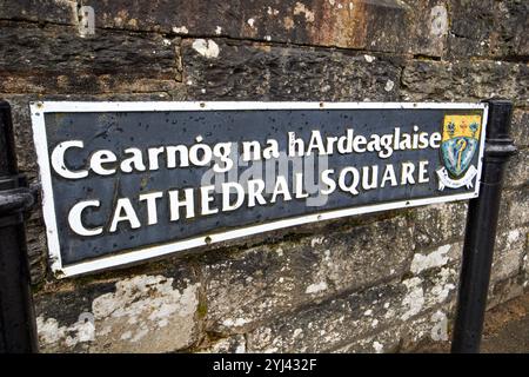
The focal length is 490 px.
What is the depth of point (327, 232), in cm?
134.1
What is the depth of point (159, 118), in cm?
92.2
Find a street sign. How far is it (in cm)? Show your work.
Location: (239, 169)
Edge pixels: (45, 190), (482, 147)
Span in pixels = sqrt((482 - 45)^2 + (190 - 147)^2) = 439 px
Actual span: about 88.0 cm
Depth = focal length * actual span / span in pixels = 490 * 88.0 / 439 = 98.2 cm
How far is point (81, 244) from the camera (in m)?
0.888
